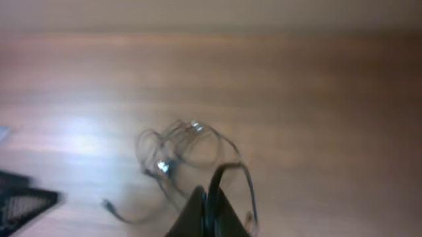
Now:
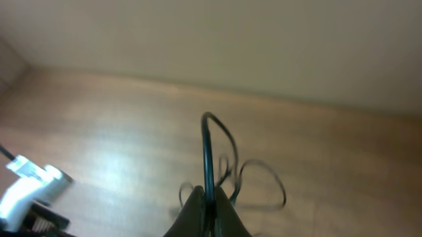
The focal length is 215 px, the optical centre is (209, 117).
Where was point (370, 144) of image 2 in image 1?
[319, 57]
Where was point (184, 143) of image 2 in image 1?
[136, 89]
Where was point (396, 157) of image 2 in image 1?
[341, 65]
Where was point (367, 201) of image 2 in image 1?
[318, 109]
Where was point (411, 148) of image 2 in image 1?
[354, 55]
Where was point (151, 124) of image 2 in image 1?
[96, 76]
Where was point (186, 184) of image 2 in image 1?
[147, 129]
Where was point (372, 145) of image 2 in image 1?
[321, 58]
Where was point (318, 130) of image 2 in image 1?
[270, 52]
